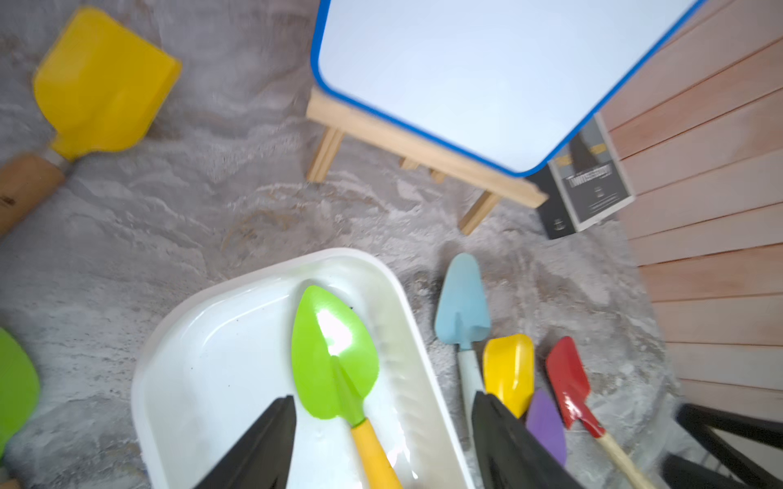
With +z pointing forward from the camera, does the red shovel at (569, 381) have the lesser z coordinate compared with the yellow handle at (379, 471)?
no
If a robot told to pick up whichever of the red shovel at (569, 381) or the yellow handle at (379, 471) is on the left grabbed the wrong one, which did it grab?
the red shovel
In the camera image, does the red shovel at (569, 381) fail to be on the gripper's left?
yes
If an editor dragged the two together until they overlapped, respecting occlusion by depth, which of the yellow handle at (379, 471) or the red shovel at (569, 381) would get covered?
the red shovel
